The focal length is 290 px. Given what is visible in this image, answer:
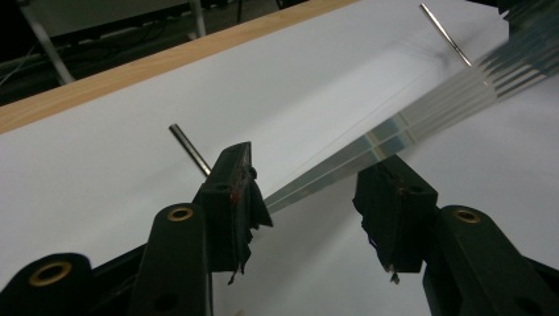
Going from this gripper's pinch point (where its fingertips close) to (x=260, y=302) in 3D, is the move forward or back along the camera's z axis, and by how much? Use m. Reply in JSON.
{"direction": "forward", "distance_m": 0.028}

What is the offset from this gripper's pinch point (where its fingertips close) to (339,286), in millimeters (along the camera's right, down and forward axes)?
(21, 60, 34)

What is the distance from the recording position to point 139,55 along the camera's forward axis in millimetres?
1687

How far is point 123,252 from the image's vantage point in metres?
0.159

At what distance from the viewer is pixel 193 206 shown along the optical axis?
7.3 cm

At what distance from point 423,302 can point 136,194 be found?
17.9 cm

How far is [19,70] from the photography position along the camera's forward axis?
1498 millimetres

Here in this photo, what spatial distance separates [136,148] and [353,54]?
0.253m

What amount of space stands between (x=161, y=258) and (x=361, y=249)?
0.425 feet

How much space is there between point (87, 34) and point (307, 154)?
2.029 m

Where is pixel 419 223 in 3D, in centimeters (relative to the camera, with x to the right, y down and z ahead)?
(3.7, 1.7, 7.4)

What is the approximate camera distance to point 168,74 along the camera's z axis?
298 mm

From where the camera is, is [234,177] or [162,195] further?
[162,195]

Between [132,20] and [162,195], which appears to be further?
[132,20]

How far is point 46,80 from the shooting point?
4.839 feet

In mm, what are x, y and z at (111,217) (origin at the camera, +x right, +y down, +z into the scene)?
(-103, 37, 175)

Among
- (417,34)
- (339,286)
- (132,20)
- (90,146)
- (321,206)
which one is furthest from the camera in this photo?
(132,20)

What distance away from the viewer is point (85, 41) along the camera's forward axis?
68.66 inches

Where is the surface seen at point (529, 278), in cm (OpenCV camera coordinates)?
(4.5, 2.2, 5.1)

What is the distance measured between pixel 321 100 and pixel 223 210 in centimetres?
20.8

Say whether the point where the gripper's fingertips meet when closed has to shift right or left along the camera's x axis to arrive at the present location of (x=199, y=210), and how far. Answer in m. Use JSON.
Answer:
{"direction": "left", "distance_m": 0.030}

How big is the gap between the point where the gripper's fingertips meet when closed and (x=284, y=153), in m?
0.103

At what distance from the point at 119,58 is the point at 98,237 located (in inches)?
72.22

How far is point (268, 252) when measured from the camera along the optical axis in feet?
0.522

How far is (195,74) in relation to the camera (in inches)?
11.71

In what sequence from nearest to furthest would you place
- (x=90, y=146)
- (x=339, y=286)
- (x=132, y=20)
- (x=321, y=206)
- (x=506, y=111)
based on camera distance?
(x=339, y=286), (x=321, y=206), (x=90, y=146), (x=506, y=111), (x=132, y=20)

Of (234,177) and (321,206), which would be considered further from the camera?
(321,206)
